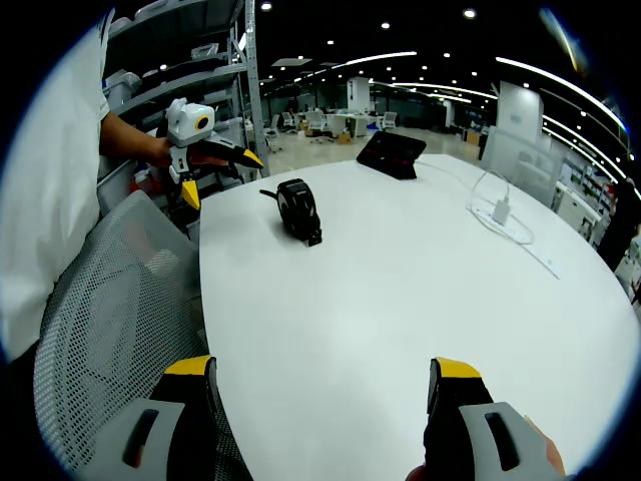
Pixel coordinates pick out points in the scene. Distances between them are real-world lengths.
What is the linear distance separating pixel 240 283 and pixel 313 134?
4.909 meters

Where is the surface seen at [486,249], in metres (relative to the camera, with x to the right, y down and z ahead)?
(0.296, -0.012, 0.302)

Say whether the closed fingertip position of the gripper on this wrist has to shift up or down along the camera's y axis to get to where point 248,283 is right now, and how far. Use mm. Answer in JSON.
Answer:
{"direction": "up", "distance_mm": 25}

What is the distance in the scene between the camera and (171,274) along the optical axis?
264mm

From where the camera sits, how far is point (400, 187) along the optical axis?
490 millimetres

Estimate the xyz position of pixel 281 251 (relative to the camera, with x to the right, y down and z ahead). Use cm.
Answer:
(-6.3, -0.7, 32.0)

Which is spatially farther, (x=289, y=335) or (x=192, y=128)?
(x=192, y=128)

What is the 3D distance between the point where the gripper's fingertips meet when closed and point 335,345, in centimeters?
8.0

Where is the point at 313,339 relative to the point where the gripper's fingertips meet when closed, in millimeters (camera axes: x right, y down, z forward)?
(-13, 24, 81)

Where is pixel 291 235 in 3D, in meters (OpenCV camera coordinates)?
(-0.052, -0.032, 0.349)

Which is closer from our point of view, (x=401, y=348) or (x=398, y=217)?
(x=401, y=348)

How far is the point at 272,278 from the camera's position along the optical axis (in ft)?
0.911

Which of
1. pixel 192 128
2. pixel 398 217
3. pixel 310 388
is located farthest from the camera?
pixel 398 217

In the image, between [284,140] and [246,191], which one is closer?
[246,191]

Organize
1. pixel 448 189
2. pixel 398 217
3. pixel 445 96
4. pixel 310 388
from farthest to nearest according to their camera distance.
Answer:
pixel 445 96
pixel 448 189
pixel 398 217
pixel 310 388

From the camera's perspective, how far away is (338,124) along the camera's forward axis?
3.814 metres

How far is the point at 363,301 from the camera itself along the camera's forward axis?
0.241 metres

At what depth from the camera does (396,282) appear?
0.857 feet

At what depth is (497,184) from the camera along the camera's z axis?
57.1 cm

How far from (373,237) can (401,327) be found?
0.163 meters

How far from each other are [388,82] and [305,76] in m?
2.261

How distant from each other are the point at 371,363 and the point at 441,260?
7.68 inches

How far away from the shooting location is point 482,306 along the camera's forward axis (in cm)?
21.6

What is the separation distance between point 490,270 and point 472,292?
7.6 cm

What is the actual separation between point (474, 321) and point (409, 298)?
0.093m

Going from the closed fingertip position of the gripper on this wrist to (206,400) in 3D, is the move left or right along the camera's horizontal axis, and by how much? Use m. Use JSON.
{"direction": "left", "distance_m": 0.052}

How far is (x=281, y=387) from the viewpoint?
0.167 metres
